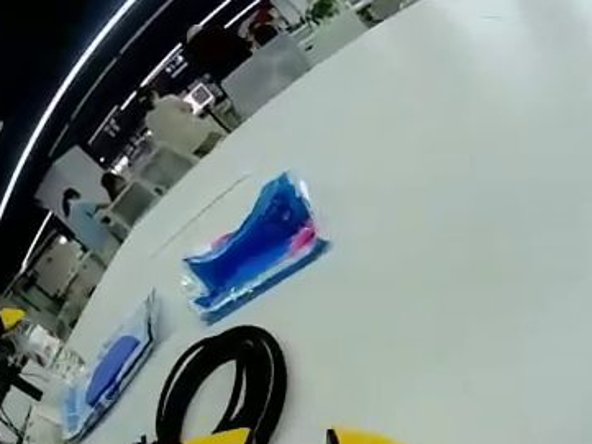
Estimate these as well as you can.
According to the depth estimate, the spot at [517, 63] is 10 in from the camera.
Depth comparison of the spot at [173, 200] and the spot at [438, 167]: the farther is the spot at [173, 200].
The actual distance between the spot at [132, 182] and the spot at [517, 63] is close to 128 in.
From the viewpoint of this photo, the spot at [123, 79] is 204 in away.
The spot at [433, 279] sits 6 in from the camera.
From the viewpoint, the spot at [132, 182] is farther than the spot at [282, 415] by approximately 112 in.
